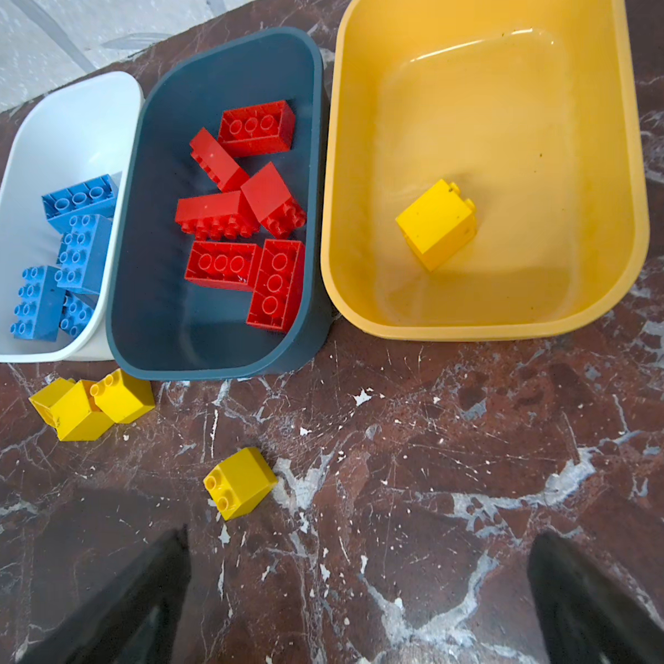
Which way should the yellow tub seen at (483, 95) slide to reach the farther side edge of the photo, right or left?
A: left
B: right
A
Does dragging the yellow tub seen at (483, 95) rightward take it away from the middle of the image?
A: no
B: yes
B
